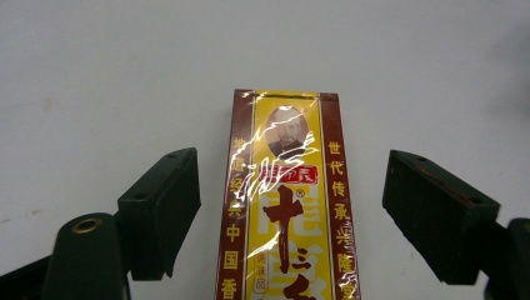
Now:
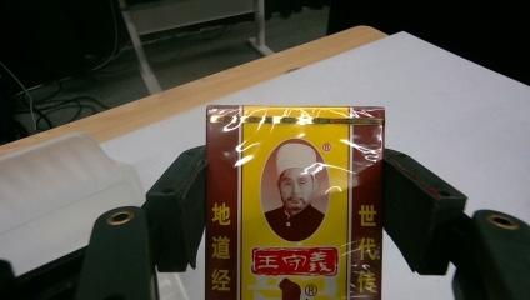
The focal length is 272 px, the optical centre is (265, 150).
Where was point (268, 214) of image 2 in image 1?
moved
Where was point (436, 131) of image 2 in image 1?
[362, 17]
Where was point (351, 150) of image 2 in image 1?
moved
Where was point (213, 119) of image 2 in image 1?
moved
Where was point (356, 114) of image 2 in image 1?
moved
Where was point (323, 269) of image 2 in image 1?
moved
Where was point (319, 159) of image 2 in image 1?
moved
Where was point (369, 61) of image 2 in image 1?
out of view
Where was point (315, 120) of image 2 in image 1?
moved
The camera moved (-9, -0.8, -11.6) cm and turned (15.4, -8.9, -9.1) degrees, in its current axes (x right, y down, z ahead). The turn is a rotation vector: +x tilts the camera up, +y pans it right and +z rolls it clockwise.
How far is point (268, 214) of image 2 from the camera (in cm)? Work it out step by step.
Match in image 1: it moved, so can't triangulate
Depth ≈ 8.6 cm
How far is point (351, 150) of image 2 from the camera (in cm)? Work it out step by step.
Match in image 1: it moved, so can't triangulate
Depth ≈ 8.6 cm
